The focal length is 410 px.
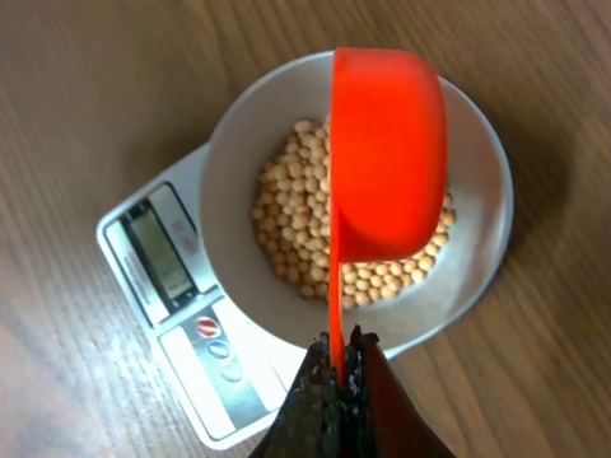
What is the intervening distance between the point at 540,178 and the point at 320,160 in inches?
4.97

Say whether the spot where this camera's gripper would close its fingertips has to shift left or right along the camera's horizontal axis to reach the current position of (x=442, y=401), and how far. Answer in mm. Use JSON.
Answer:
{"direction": "right", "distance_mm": 70}

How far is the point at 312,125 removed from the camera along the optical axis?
0.20 metres

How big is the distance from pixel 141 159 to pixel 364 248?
0.692 feet

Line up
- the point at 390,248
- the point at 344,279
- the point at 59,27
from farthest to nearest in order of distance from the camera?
1. the point at 59,27
2. the point at 344,279
3. the point at 390,248

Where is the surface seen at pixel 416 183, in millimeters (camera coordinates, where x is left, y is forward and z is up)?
(-26, 93, 10)

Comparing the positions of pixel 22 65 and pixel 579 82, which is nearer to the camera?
pixel 579 82

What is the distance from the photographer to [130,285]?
24.8 cm

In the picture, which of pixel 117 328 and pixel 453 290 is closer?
pixel 453 290

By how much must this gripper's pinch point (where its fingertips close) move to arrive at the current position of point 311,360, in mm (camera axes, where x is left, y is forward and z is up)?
(5, -6, 6)

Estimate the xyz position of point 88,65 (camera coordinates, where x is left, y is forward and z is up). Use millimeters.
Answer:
(141, 276, 107)

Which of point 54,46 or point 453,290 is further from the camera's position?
point 54,46

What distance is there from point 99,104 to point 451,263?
9.36 inches

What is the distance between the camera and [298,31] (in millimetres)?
249

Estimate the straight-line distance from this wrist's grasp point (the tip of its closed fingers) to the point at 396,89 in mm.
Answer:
69

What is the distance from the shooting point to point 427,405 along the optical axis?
0.740ft

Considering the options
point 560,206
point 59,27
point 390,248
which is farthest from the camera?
point 59,27

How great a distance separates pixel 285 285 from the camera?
19.5cm

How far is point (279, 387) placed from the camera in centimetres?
22.2

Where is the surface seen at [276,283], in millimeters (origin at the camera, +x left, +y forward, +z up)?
(13, 191, -25)

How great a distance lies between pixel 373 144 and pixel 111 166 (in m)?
0.23

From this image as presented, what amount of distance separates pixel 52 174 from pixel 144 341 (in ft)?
0.41

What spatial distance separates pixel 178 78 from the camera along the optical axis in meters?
0.26

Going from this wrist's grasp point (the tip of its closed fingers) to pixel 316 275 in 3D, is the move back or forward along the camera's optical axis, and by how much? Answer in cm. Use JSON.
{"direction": "forward", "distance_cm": 9.7}

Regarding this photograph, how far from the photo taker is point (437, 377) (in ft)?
0.74

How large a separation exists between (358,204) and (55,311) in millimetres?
256

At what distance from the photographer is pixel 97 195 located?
10.66 inches
